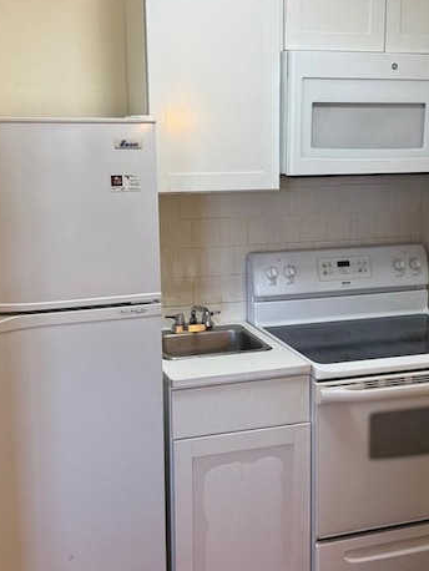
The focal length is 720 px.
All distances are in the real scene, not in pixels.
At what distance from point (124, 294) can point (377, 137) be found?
1055 mm

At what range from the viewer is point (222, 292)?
2747 mm

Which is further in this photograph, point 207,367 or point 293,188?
point 293,188

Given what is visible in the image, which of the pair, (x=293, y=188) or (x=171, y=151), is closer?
(x=171, y=151)

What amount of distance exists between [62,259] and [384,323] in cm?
136

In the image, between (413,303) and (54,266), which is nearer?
(54,266)

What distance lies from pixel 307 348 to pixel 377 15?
1152 millimetres

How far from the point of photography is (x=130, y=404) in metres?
2.08

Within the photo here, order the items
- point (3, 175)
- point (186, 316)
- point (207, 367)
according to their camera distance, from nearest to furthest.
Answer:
point (3, 175) < point (207, 367) < point (186, 316)

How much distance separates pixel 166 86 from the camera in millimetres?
2224

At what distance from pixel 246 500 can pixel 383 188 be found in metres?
1.37

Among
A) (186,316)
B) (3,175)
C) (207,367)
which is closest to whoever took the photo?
(3,175)

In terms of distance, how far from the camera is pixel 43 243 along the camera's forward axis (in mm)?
1945

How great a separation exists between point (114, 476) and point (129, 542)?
215mm

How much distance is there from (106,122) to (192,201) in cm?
75

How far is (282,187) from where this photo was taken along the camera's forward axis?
9.06 ft

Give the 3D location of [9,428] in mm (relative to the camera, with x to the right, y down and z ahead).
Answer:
(-556, 386, 1986)

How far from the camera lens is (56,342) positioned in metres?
1.99

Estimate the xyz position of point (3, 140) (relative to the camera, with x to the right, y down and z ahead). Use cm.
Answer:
(-55, -38, 187)

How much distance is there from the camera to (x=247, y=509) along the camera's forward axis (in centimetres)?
228

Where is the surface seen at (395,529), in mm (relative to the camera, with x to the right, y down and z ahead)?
(598, 801, 2369)

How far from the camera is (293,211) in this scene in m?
2.80

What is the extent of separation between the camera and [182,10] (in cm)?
220
